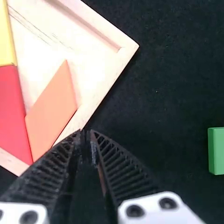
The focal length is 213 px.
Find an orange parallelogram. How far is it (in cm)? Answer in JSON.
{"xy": [50, 113], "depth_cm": 15.4}
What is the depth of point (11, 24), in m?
0.152
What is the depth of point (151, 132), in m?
0.165
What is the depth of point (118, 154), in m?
0.106
